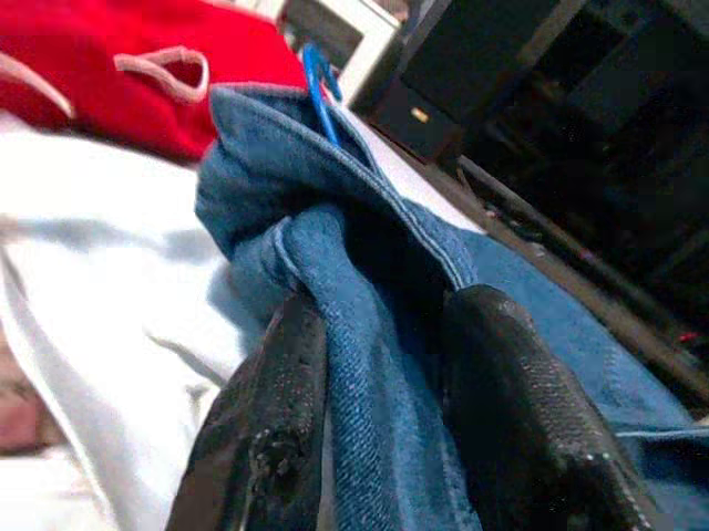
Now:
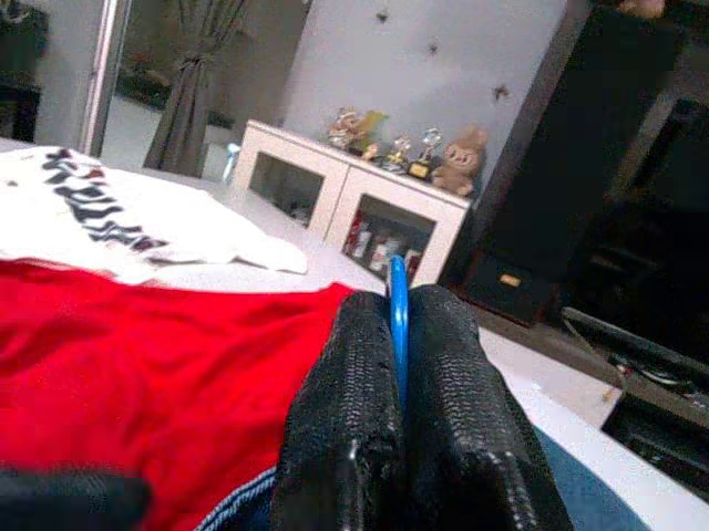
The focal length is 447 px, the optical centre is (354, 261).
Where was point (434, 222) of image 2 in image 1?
[361, 35]
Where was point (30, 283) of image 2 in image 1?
out of view
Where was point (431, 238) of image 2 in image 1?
[355, 52]
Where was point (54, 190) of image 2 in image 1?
out of view
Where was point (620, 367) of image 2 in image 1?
[490, 213]
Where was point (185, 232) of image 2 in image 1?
out of view
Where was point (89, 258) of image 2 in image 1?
out of view
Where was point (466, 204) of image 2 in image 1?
[397, 23]
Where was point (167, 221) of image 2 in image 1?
out of view
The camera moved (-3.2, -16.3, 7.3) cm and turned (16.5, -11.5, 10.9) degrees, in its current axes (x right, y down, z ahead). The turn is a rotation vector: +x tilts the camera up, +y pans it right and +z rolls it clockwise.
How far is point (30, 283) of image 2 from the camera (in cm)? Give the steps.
In image 1: out of view, so can't triangulate
Depth by eye ≈ 43.5 cm
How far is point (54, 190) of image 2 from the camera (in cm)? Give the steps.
In image 1: out of view, so can't triangulate
Depth by eye ≈ 68.5 cm
